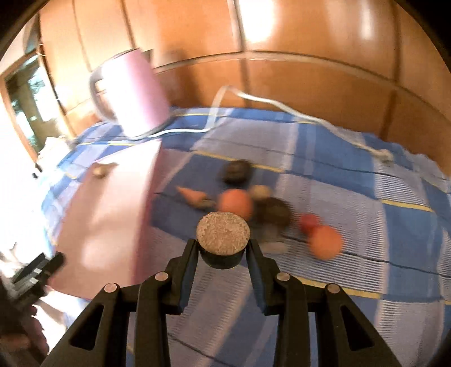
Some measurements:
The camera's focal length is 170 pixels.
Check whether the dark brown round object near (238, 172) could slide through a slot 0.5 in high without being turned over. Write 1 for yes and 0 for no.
0

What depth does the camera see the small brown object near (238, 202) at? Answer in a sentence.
The depth is 7.4 in.

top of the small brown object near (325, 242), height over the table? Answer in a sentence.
It reaches 1.3 in.

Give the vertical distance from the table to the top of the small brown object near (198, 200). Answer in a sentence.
Its top is 0.7 in up.

